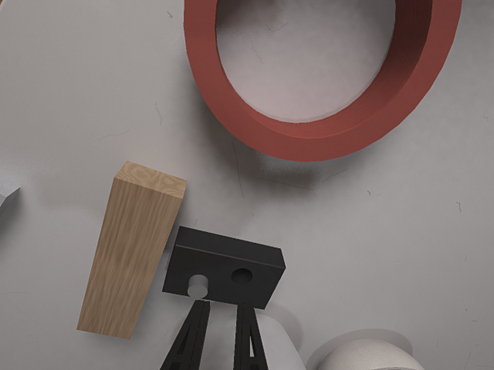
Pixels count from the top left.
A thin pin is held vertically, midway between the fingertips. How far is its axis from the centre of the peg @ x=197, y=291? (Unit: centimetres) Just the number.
2.3
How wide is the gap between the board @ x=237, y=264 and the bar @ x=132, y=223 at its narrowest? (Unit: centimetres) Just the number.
0.5
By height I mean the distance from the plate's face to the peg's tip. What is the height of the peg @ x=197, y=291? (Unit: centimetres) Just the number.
0.7
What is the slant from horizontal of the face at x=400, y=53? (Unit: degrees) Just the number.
90
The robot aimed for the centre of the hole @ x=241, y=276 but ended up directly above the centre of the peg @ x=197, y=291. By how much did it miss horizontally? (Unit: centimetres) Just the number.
2.4
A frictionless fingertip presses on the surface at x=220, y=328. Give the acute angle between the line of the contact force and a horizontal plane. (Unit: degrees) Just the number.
17
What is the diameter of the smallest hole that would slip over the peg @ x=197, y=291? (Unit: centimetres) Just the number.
1.1
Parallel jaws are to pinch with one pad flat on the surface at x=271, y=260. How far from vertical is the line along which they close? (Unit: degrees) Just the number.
89
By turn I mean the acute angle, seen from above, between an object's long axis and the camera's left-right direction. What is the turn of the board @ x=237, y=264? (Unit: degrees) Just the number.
19
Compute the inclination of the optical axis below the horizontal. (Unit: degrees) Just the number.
62
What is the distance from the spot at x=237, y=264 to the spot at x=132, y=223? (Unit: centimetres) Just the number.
5.9
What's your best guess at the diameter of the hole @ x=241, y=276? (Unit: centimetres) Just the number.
1.2
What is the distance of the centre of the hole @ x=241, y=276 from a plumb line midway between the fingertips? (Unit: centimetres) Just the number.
1.8
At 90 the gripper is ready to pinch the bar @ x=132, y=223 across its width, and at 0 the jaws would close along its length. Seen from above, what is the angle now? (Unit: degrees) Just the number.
68
